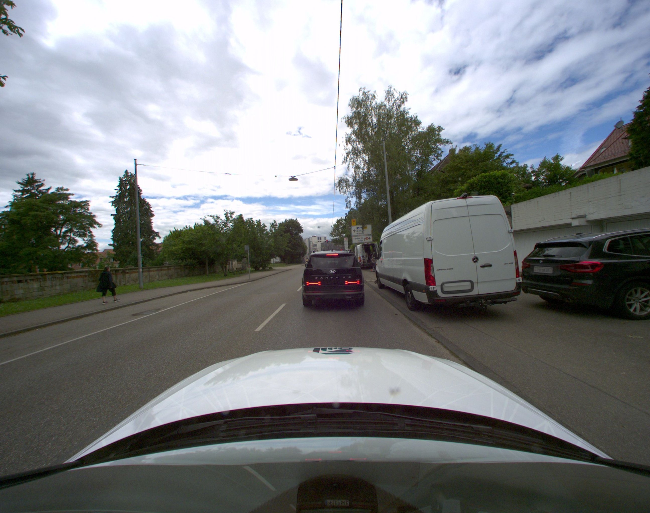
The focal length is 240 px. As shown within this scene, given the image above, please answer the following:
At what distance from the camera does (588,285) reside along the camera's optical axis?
4.57m

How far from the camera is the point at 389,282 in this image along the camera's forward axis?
341 inches

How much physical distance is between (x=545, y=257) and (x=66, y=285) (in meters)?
21.7

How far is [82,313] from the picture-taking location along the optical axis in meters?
8.59

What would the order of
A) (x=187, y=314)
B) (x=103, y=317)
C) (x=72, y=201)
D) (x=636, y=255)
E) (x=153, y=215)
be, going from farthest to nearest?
(x=153, y=215)
(x=72, y=201)
(x=103, y=317)
(x=187, y=314)
(x=636, y=255)

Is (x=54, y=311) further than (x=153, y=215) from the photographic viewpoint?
No

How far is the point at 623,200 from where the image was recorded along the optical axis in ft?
25.1

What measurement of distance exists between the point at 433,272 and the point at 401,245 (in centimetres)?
190

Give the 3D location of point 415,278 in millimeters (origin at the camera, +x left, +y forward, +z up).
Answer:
(-2058, 5851, -554)

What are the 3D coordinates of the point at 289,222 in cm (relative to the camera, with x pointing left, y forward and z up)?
(1017, 6100, 801)

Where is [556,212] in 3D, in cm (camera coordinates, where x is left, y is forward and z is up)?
(-928, 995, 170)

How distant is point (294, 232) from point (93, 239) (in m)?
37.4

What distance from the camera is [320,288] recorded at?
6.71m

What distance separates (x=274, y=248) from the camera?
35.4 meters

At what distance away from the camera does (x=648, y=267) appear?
14.6ft

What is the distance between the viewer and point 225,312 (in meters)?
7.18

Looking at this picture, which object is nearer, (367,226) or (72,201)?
(367,226)

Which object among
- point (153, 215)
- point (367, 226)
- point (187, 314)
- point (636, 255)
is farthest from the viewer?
point (153, 215)

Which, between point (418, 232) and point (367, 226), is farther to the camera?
point (367, 226)

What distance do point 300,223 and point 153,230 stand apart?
3147 centimetres

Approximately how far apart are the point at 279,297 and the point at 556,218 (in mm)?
11654

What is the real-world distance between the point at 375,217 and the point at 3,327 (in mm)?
19803

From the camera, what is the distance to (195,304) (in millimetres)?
9442
